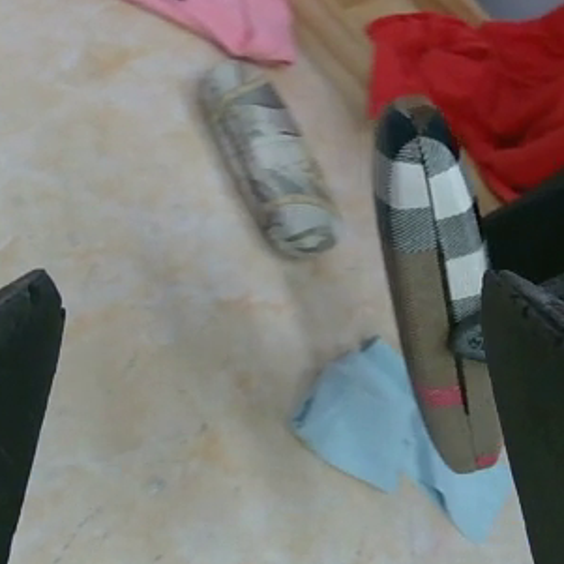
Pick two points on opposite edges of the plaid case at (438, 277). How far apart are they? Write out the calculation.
True size ≈ 15.1 cm
Opposite edges: (406, 100), (474, 471)
Size in pixels = √((474 − 406)² + (471 − 100)²) = 377 px
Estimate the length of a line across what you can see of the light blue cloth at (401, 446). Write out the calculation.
True size ≈ 15.3 cm
Opposite edges: (324, 370), (488, 532)
Size in pixels = √((488 − 324)² + (532 − 370)²) = 231 px
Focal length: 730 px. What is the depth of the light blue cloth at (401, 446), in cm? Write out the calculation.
Depth = focal length × true size / size in pixels = 730 × 15.3 / 231 = 48.4 cm
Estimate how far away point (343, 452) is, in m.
0.437
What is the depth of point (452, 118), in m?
0.635
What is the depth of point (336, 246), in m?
0.543
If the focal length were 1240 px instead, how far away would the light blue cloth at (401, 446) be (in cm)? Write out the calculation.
Depth = focal length × true size / size in pixels = 1240 × 15.3 / 231 = 82.1 cm
